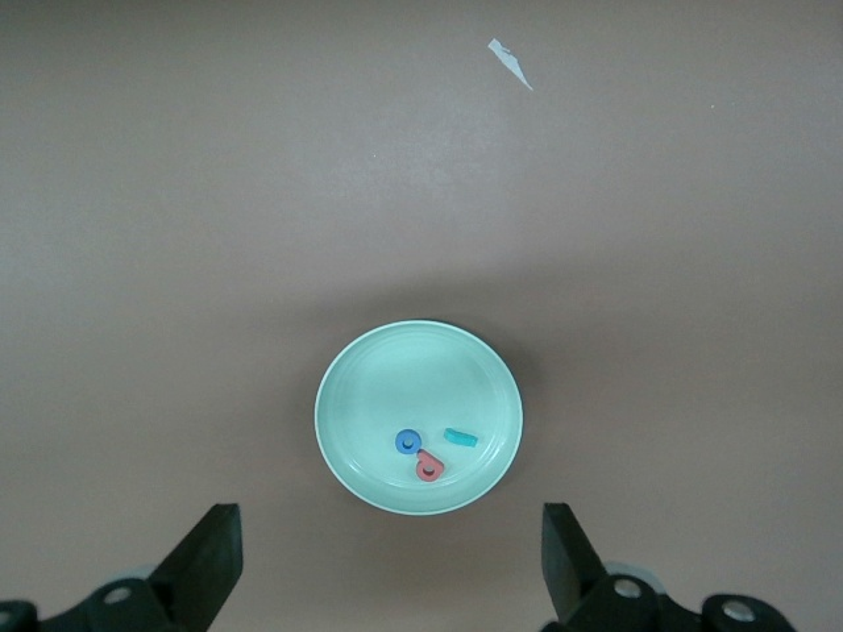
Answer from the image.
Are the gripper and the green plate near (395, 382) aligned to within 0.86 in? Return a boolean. False
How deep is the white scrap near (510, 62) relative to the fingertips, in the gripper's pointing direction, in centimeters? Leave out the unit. 30.4
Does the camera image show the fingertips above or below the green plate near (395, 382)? Below
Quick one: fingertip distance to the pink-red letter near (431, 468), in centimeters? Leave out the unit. 35.9
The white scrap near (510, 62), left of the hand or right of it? right
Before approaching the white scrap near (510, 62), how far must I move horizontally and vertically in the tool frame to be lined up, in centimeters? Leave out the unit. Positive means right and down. 8.4, -26.3
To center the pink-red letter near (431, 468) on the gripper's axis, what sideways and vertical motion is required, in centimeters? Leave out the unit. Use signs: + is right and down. 1.6, 11.5
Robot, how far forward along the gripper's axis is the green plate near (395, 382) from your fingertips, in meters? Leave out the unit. 0.334
